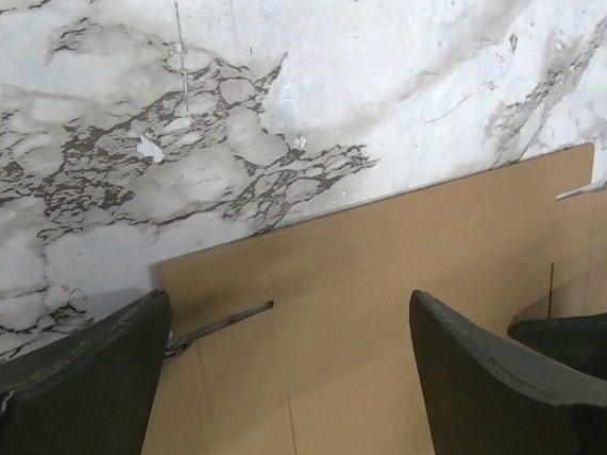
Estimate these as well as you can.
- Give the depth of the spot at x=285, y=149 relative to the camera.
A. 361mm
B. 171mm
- B
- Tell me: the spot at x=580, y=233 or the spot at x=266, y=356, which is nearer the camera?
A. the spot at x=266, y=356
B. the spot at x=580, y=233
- A
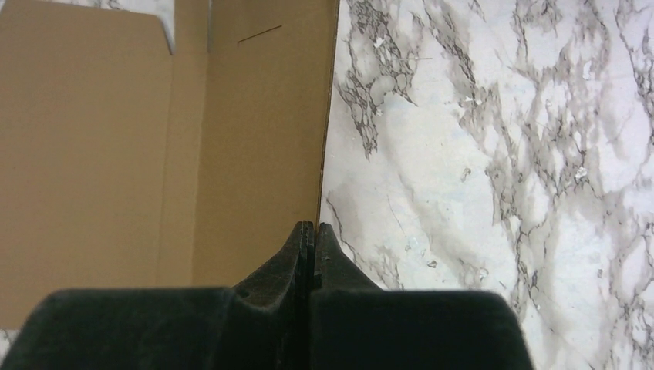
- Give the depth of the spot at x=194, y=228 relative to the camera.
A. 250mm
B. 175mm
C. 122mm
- A
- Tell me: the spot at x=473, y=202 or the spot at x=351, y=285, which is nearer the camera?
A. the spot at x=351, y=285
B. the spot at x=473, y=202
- A
